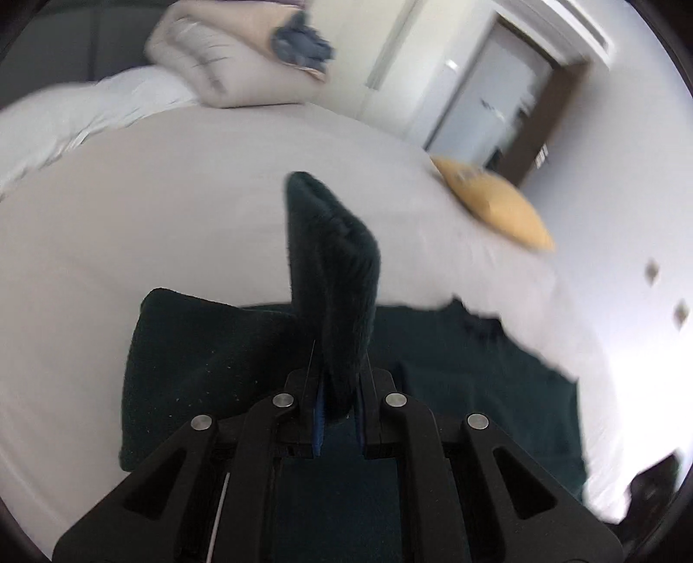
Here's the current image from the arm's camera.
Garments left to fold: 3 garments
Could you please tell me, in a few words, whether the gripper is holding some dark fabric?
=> Yes, it is.
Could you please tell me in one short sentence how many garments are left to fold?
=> There are 3 garments left to fold.
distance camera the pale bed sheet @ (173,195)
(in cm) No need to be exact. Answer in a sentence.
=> The estimated depth of the pale bed sheet @ (173,195) from the camera is 34 cm.
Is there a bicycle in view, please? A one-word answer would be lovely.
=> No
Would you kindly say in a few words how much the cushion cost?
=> Can't tell from the photo.
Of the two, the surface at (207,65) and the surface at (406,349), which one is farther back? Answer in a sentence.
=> Between the surface at (207,65) and the surface at (406,349), the object deeper in the scene is the surface at (207,65).
